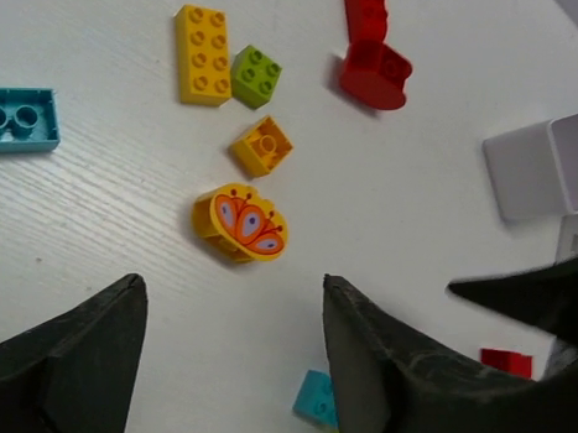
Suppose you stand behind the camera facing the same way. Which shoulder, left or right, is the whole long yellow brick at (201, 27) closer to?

left

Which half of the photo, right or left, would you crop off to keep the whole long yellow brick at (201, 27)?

right

